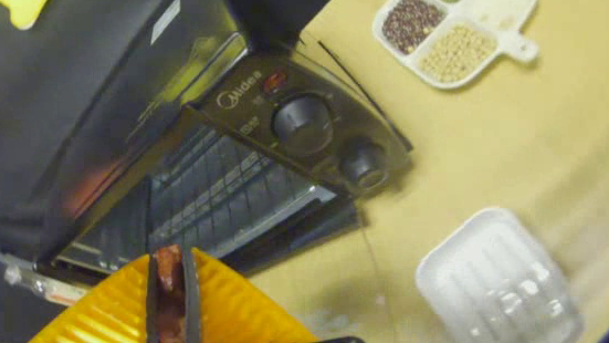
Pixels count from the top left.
- the surface at 44,193 camera depth: 613 millimeters
- distance between the surface at 44,193 and the toaster oven at 229,155: 503 millimeters
- direct distance the surface at 427,247–the surface at 380,250: 44 millimeters
- point-to-point distance the surface at 10,30–the surface at 134,325: 606 millimeters
